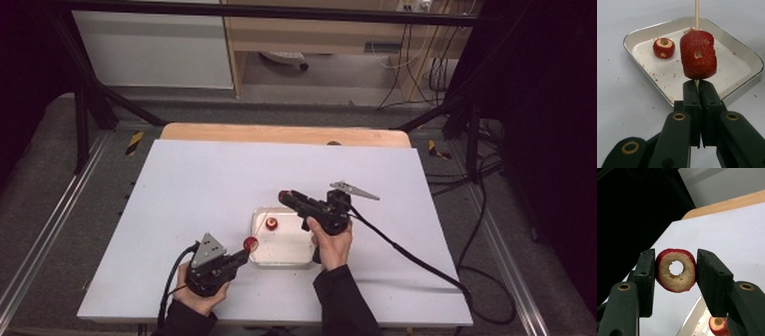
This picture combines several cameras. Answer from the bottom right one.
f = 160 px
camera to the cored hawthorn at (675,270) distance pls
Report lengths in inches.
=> 14.5 inches.
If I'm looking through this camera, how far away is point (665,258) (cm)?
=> 8.5 centimeters.
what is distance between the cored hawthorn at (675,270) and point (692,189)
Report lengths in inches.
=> 61.0 inches.
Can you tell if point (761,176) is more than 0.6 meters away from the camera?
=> Yep.
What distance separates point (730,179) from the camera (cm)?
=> 147.0 centimeters.
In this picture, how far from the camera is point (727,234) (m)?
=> 0.356 meters.
